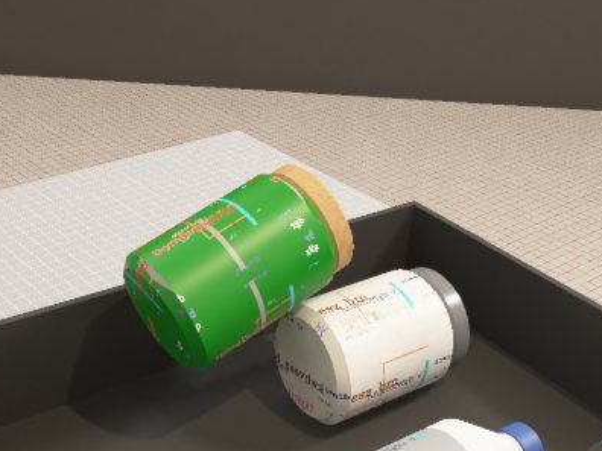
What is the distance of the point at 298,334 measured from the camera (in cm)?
60.2

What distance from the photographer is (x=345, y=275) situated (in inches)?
28.90

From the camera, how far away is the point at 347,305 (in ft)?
1.961

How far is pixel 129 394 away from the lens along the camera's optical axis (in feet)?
2.102

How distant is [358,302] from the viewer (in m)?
0.602

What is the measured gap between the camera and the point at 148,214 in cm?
88.6

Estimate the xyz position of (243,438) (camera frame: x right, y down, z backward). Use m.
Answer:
(-0.035, 0.132, -0.603)

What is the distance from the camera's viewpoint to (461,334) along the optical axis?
62.8 centimetres

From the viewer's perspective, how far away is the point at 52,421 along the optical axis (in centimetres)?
61.3

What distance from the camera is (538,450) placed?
0.537 m
